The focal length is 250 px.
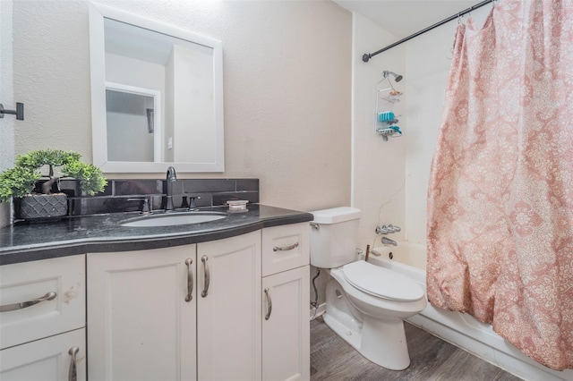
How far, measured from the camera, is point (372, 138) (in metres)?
2.24

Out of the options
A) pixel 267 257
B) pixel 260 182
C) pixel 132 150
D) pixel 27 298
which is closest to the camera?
pixel 27 298

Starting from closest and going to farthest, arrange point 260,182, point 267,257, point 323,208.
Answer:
1. point 267,257
2. point 260,182
3. point 323,208

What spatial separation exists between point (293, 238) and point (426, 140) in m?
1.90

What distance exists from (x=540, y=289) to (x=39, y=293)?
1949mm

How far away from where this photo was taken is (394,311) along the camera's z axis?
1319mm

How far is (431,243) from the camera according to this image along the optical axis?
5.56ft

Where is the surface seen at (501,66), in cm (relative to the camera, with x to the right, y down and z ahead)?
(120, -69, 140)

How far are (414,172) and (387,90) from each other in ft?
2.69

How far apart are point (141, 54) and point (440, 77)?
236 centimetres

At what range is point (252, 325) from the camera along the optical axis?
1.01 metres

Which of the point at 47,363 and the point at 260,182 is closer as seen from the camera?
the point at 47,363

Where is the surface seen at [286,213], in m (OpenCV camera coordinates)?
(0.00, 0.11, 1.17)

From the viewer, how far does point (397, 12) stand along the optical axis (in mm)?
2094

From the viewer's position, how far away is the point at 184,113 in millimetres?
1399

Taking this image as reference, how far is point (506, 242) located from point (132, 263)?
1.77 m

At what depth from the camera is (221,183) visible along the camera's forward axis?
1.47 meters

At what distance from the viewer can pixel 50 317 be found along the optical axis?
2.15 feet

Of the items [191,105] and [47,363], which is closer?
[47,363]

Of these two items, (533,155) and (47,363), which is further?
(533,155)

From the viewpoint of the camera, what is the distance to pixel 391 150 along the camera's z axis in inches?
94.3

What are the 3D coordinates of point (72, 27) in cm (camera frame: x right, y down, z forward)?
(-94, -72, 111)

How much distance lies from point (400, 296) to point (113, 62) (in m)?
1.85
